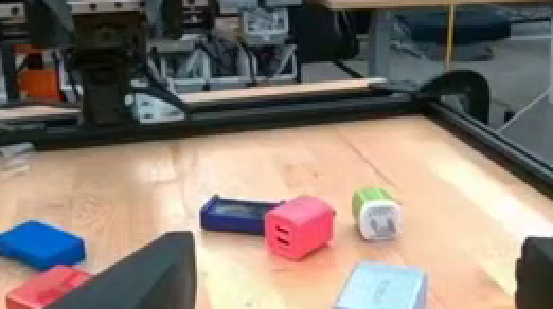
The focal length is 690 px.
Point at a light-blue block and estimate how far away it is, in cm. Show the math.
Pixel: (380, 303)
Endpoints: (339, 297), (424, 304)
Size in the image = √((424 - 339)² + (304 - 297)²) = 85 px
True size ≈ 4.8 cm
Distance = focal length × true size / size in the image = 690 × 4.8 / 85 = 39.0 cm
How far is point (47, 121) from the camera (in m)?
0.739
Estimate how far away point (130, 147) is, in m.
0.720
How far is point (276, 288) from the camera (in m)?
0.455
